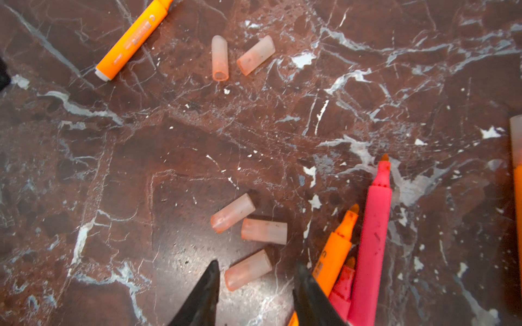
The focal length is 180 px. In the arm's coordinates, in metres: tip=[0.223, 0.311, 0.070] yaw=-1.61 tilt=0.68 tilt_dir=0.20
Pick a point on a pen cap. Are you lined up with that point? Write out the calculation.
Pen cap: at (249, 269)
Where the gripper would land if it went straight down: (265, 244)
Offset right in the picture ≈ -0.011 m
Offset up in the picture ≈ -0.016 m
Picture right, in the arm's axes = (cos(yaw), sin(yaw)) = (cos(-1.61), sin(-1.61)) = (-0.039, -0.999)
Picture up, in the arm's axes = (-sin(yaw), cos(yaw)) = (0.999, -0.039)
Move = offset right · picture right + offset up · picture up = -0.011 · (-0.039, -0.999) + (-0.016) · (0.999, -0.039) = (-0.016, 0.012) m
Goal = tip + move = (0.223, 0.311) + (-0.016, 0.012) = (0.207, 0.323) m
Distance to move = √((-0.016)² + 0.012²) = 0.02000 m
Lined up (within 0.02 m)? 0.02000 ≥ 0.02, so no
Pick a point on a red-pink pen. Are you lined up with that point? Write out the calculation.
Red-pink pen: at (368, 268)
Where the gripper would land if it went straight down: (265, 244)
Offset right in the picture ≈ 0.073 m
Offset up in the picture ≈ -0.011 m
Picture right, in the arm's axes = (cos(yaw), sin(yaw)) = (cos(-1.61), sin(-1.61)) = (-0.039, -0.999)
Picture up, in the arm's axes = (-sin(yaw), cos(yaw)) = (0.999, -0.039)
Move = offset right · picture right + offset up · picture up = 0.073 · (-0.039, -0.999) + (-0.011) · (0.999, -0.039) = (-0.014, -0.072) m
Goal = tip + move = (0.223, 0.311) + (-0.014, -0.072) = (0.209, 0.239) m
Distance to move = √((-0.014)² + (-0.072)²) = 0.073 m
Lined up (within 0.02 m)? 0.073 ≥ 0.02, so no
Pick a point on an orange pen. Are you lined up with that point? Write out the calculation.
Orange pen: at (334, 254)
Where the gripper would land if it went straight down: (265, 244)
Offset right in the picture ≈ 0.051 m
Offset up in the picture ≈ -0.003 m
Picture right, in the arm's axes = (cos(yaw), sin(yaw)) = (cos(-1.61), sin(-1.61)) = (-0.039, -0.999)
Picture up, in the arm's axes = (-sin(yaw), cos(yaw)) = (0.999, -0.039)
Move = offset right · picture right + offset up · picture up = 0.051 · (-0.039, -0.999) + (-0.003) · (0.999, -0.039) = (-0.005, -0.051) m
Goal = tip + move = (0.223, 0.311) + (-0.005, -0.051) = (0.218, 0.260) m
Distance to move = √((-0.005)² + (-0.051)²) = 0.051 m
Lined up (within 0.02 m)? 0.051 ≥ 0.02, so no
